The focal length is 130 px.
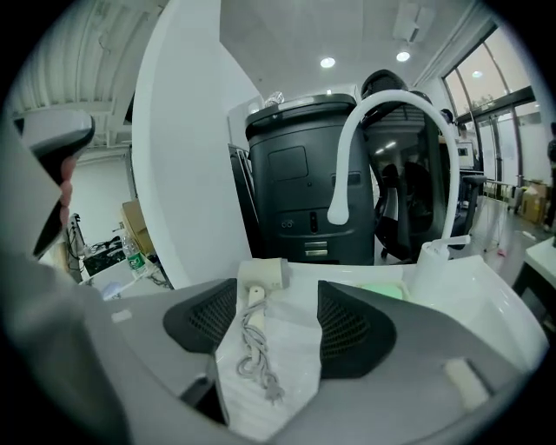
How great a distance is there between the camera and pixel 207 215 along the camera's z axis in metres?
0.318

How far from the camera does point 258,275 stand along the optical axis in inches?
10.95

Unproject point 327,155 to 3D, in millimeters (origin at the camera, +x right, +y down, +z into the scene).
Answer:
(193, -242, 459)

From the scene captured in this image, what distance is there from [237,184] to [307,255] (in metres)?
0.601

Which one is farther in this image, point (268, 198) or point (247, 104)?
point (247, 104)

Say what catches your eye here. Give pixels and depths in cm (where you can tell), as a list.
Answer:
- hair dryer (260, 273): 28.0 cm
- white wall panel (188, 173): 26.6 cm
- cord (254, 348)
- white arched faucet (393, 96)

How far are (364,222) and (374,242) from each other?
15.6cm

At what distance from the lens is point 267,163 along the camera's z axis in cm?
53.5

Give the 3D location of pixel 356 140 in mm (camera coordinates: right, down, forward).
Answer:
(315, -311, 434)

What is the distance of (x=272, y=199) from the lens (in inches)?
22.52

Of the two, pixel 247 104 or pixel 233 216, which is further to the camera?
pixel 247 104

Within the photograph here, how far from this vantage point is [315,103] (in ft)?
1.201

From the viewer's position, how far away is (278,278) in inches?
10.44

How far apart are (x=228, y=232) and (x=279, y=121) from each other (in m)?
0.464

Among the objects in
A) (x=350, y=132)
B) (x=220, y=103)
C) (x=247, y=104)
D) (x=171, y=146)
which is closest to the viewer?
(x=350, y=132)

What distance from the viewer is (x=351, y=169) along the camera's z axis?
0.458m

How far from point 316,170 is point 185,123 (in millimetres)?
450

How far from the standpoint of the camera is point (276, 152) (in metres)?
0.506
